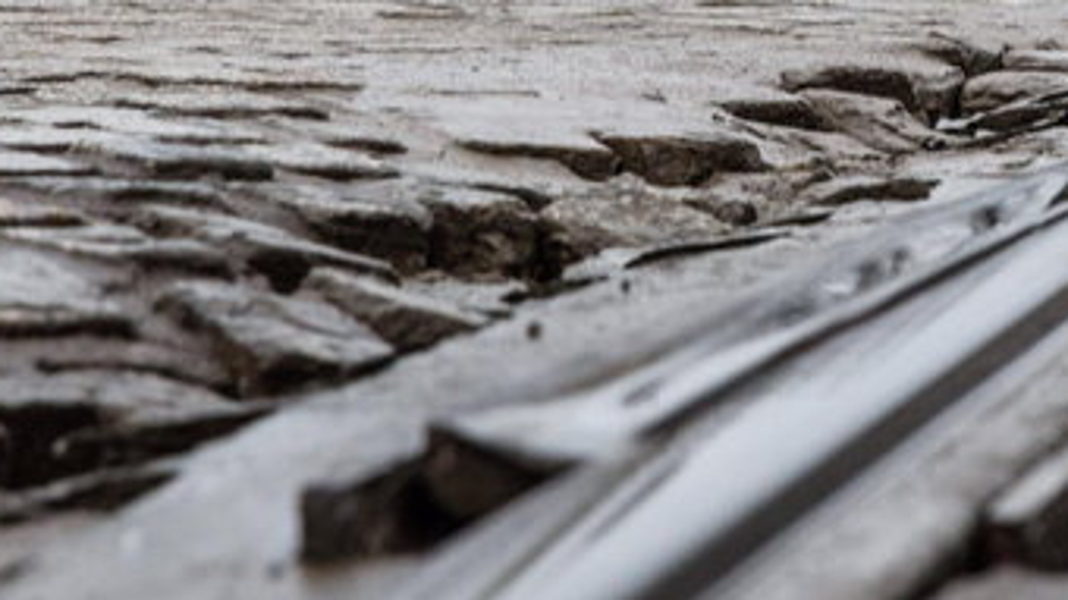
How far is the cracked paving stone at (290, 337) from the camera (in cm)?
238.5
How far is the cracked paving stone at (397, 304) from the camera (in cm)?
250.8
